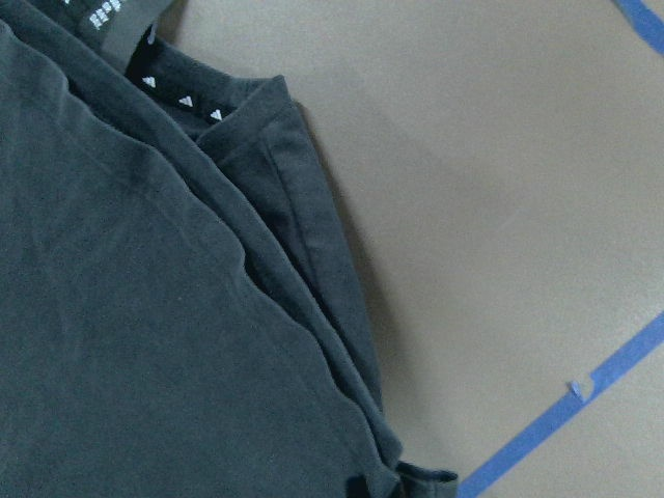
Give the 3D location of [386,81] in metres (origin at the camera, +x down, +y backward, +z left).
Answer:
(-0.075, -0.216, -0.024)

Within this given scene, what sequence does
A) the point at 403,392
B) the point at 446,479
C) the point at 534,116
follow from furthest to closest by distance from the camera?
the point at 403,392
the point at 534,116
the point at 446,479

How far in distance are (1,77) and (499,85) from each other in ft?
0.774

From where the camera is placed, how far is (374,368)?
0.210 m

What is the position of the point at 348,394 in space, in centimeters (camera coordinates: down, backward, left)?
(6.2, -20.2, -0.6)

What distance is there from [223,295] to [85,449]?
11.3 centimetres

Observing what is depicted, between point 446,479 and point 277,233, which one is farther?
point 277,233

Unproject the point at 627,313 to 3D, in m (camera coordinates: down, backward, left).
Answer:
(0.029, -0.212, -0.130)

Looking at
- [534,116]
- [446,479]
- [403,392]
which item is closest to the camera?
[446,479]

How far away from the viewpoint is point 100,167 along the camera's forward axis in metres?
0.231

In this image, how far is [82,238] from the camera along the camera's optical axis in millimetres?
237

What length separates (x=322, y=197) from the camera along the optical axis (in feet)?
0.720

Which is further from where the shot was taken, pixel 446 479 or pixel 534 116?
pixel 534 116

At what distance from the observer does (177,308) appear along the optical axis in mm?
229

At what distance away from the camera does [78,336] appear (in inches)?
9.56

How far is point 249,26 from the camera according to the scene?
0.222 metres

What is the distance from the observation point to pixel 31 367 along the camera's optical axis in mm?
250

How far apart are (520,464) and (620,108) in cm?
16.7

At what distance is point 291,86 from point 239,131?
32 millimetres

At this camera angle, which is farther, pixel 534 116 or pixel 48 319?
pixel 48 319

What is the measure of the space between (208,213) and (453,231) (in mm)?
112

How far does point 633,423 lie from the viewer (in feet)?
0.710

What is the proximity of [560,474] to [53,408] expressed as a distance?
25.4 centimetres
